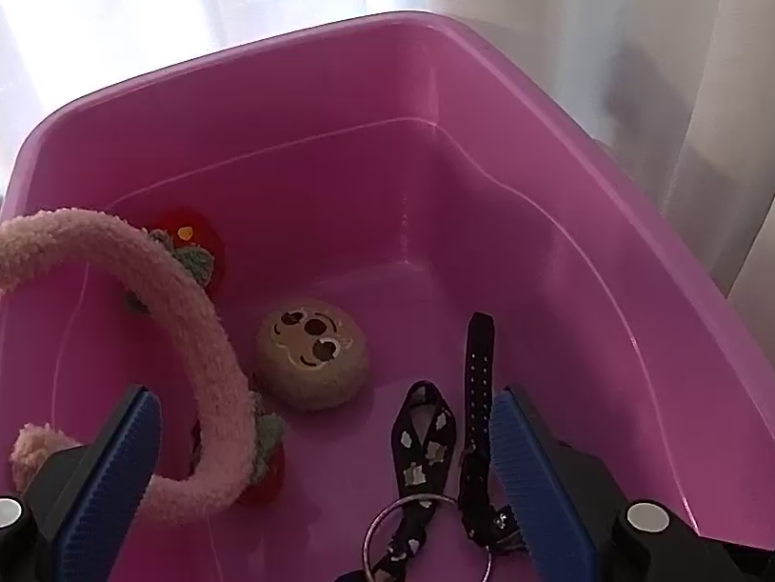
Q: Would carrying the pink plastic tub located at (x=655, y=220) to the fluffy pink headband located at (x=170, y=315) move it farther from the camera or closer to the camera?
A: farther
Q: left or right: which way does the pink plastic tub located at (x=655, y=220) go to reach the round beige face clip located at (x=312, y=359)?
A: left
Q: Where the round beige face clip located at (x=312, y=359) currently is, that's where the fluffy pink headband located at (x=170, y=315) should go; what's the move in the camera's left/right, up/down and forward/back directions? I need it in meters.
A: right 0.073 m, down 0.029 m, forward 0.042 m
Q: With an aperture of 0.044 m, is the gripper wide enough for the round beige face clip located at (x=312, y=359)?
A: no
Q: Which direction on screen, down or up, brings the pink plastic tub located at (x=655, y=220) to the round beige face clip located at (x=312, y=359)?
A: down
